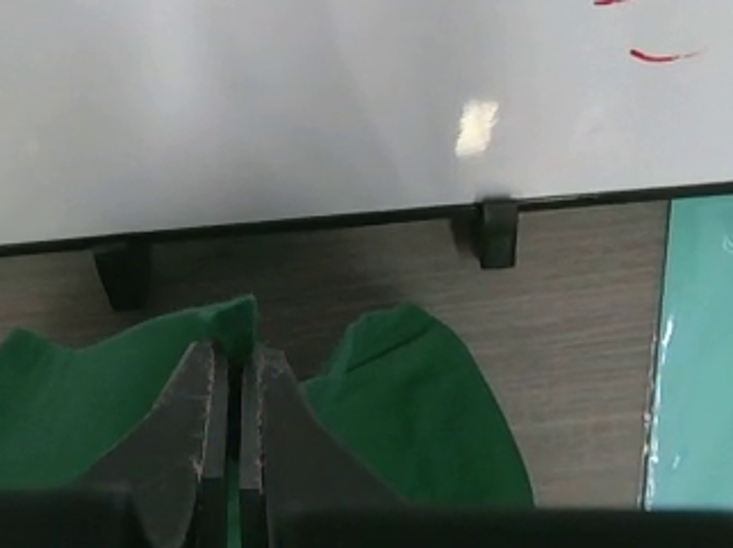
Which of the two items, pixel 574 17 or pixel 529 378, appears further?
pixel 529 378

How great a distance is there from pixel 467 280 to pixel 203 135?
0.412 feet

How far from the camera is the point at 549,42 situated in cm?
29.9

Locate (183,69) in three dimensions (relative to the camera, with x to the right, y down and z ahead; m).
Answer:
(-0.061, -0.068, 0.292)

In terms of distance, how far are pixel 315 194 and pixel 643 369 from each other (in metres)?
0.153

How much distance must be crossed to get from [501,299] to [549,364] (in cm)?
3.3

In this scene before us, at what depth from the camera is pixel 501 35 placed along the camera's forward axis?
0.296 meters

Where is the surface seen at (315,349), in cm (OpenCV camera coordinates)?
(-2.1, 3.1, 36.6)

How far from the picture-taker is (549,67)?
305 millimetres

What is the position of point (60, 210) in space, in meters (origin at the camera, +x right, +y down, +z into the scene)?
(-0.114, -0.024, 0.323)

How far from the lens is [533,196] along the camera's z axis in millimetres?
338

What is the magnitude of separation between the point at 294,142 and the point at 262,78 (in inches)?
1.08

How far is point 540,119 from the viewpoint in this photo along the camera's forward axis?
12.51 inches

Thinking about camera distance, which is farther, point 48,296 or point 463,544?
point 48,296

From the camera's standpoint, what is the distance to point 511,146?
323mm

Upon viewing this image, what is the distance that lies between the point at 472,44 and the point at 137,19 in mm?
109

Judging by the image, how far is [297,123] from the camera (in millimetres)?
310

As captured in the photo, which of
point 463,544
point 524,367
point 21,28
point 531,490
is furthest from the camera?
point 524,367

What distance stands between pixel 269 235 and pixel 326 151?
0.059 metres

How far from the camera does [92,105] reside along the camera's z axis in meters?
0.297

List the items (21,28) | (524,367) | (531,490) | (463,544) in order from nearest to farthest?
(463,544)
(21,28)
(531,490)
(524,367)

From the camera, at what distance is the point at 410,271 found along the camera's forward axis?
14.47 inches

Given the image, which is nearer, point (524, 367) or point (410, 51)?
point (410, 51)
